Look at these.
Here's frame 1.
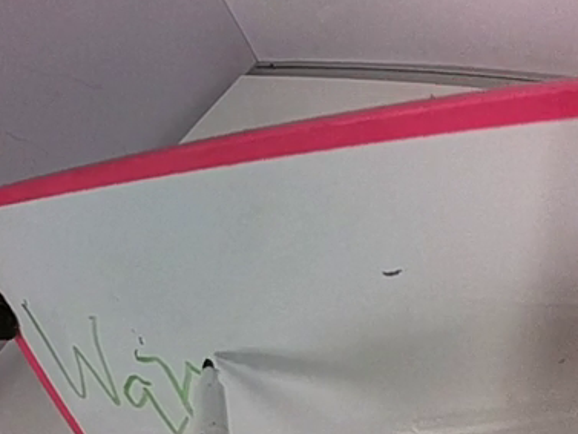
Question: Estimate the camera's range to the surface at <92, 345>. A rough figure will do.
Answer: Approximately 18 cm.

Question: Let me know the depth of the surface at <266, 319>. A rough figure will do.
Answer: Roughly 14 cm from the viewpoint.

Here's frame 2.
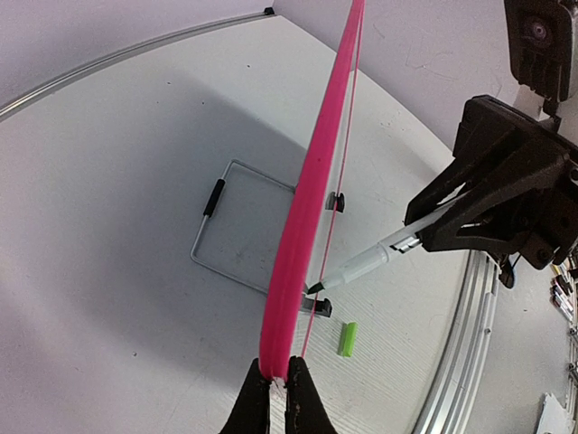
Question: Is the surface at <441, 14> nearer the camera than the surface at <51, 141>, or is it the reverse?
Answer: Pretty sure it's the surface at <51, 141>.

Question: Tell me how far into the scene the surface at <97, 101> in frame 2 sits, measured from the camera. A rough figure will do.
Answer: 38 cm.

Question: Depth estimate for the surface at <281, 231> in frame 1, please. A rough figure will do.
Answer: About 12 cm from the camera.

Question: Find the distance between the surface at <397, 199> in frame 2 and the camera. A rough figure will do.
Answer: It's about 51 cm away.

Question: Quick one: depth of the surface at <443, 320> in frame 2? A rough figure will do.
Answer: The depth is 42 cm.

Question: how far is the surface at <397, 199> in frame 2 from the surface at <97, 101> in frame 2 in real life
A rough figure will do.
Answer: About 51 cm apart.

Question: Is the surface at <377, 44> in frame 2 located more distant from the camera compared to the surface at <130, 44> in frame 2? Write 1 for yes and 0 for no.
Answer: 1

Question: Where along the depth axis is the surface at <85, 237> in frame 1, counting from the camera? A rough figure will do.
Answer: Approximately 15 cm.

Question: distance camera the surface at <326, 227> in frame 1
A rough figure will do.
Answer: Maybe 12 cm.

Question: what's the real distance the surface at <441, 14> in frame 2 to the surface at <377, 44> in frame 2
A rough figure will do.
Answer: Close to 18 cm.

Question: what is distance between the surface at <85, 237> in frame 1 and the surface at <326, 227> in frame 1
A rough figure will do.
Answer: Looks like 8 cm.

